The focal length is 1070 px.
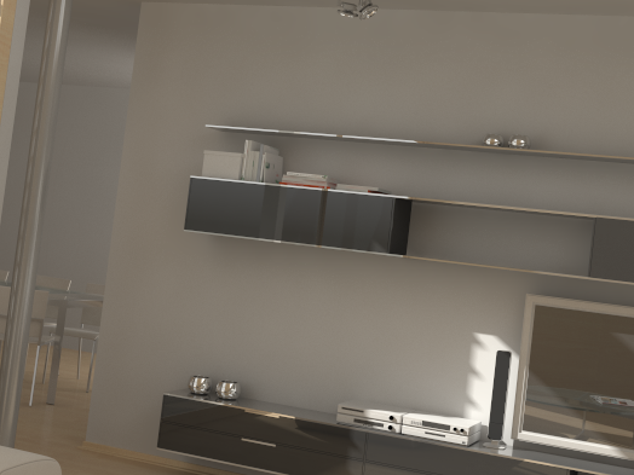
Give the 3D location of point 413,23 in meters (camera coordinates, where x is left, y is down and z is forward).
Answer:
(-0.53, -1.17, 5.81)

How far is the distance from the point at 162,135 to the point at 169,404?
158 centimetres

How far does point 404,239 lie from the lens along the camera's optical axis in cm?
571

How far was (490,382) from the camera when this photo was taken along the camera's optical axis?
5.57 m

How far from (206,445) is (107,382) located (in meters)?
0.92

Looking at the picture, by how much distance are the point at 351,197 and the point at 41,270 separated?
6400 millimetres

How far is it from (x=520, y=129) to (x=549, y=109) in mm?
182

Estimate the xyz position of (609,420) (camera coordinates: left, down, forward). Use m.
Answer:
(-1.42, 0.89, 5.26)

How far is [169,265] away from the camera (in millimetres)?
6303

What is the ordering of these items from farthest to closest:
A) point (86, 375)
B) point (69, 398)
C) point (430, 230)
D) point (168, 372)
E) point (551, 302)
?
point (86, 375) → point (69, 398) → point (168, 372) → point (430, 230) → point (551, 302)

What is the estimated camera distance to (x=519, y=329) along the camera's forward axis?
5528mm

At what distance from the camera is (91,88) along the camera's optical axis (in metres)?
11.1

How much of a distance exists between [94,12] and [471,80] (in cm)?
271

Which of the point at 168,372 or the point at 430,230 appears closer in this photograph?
the point at 430,230

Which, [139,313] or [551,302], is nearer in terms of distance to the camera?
[551,302]

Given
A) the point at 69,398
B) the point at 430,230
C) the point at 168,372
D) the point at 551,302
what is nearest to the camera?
the point at 551,302

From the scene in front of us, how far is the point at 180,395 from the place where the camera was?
5896mm

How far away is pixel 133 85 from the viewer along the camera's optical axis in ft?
21.2

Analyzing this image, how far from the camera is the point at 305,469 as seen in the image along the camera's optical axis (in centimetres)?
561

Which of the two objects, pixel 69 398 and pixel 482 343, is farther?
pixel 69 398

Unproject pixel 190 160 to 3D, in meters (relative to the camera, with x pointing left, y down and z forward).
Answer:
(0.74, -0.46, 6.29)

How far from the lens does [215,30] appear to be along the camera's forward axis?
6.27m

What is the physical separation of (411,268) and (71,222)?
6137mm
